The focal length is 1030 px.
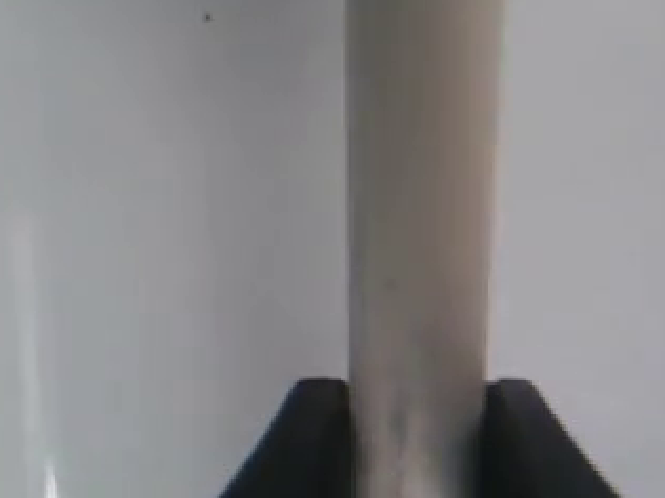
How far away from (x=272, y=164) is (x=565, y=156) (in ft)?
0.142

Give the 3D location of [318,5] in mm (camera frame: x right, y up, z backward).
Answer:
(-2, 34, -145)

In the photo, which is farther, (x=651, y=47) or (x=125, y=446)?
(x=125, y=446)

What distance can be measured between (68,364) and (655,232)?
9.4cm

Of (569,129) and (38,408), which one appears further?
(38,408)

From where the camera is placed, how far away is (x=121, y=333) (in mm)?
168

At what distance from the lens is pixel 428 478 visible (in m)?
0.103

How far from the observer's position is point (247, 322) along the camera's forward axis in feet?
0.540

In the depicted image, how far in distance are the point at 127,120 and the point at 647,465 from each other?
0.319 ft

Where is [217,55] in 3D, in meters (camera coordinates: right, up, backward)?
(-0.016, 0.028, -0.149)

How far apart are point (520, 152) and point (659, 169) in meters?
0.020

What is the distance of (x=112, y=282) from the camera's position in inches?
6.49

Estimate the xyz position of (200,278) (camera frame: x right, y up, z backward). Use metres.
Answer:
(-0.020, -0.004, -0.163)

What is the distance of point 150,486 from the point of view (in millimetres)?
178

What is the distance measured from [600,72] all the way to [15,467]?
0.376 feet

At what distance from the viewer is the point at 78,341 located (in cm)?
16.9

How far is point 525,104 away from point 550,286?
2.9 centimetres

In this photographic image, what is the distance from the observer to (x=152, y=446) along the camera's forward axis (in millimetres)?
175

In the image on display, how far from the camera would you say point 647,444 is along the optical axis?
6.49 inches

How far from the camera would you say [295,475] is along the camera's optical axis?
3.72 inches

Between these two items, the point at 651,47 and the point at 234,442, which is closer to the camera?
the point at 651,47
